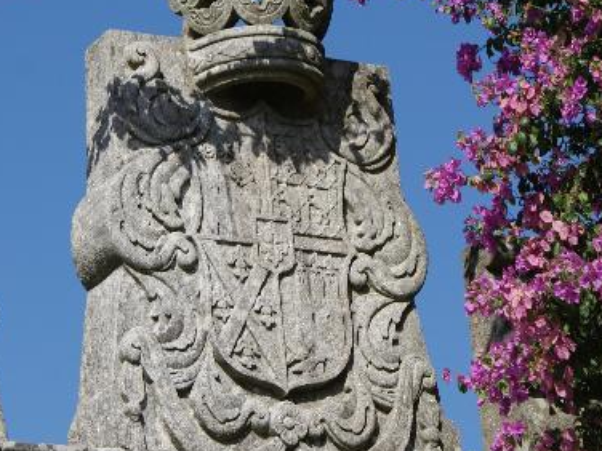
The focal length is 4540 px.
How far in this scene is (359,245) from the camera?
1584cm

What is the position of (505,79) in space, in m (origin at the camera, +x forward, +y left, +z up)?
(15.56, -0.70, 0.50)

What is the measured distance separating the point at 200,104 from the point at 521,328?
153 centimetres

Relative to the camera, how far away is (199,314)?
1515cm

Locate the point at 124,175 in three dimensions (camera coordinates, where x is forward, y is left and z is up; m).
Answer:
(15.36, 0.60, 0.17)

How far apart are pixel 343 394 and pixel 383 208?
96cm

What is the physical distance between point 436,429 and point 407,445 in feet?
0.55

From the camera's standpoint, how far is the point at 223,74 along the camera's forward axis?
15680mm

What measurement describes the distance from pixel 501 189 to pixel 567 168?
9.7 inches

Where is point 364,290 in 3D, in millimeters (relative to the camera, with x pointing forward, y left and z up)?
(15764, -219, -225)

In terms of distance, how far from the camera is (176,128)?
618 inches

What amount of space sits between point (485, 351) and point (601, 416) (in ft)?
3.57

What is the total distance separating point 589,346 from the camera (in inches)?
590

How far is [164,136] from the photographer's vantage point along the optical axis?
1564 cm

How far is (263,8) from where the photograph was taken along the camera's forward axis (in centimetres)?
1590

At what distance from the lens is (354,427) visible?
599 inches

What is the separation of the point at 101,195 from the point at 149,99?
0.52m

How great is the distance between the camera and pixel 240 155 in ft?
51.9
